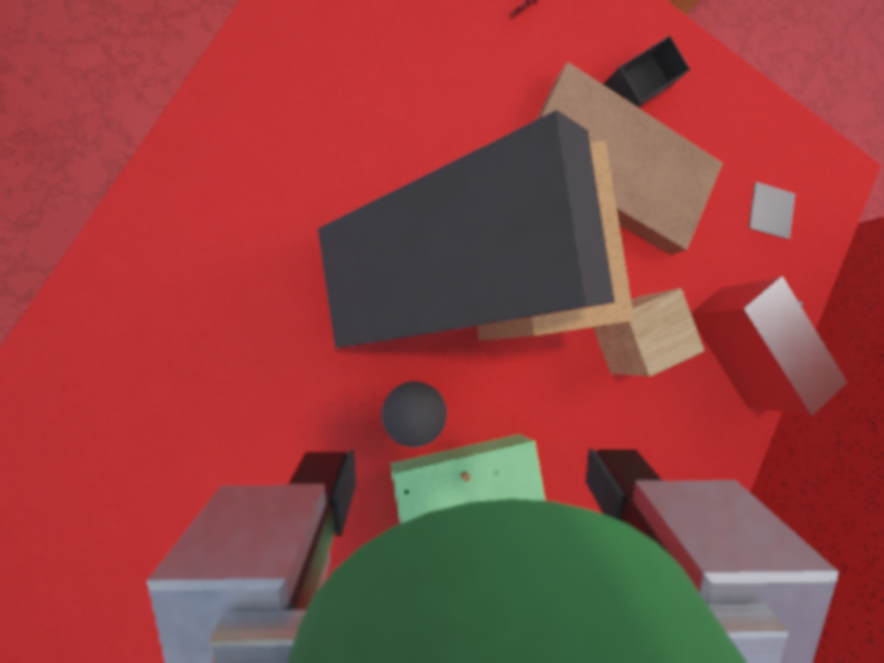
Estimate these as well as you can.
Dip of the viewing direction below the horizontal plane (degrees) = 78 degrees
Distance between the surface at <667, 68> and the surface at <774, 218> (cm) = 21 centimeters
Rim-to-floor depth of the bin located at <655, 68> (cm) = 3 centimeters
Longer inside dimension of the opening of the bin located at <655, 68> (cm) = 7 centimeters
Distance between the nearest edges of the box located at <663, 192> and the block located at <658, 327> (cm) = 6 centimeters
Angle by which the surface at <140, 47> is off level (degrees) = 0 degrees
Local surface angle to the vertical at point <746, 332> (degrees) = 1 degree
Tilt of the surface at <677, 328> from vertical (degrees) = 90 degrees
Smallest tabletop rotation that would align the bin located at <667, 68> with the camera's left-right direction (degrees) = 35 degrees
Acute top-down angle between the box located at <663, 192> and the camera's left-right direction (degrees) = 26 degrees
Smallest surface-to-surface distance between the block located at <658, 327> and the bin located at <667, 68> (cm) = 19 centimeters
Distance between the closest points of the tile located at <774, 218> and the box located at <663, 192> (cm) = 7 centimeters
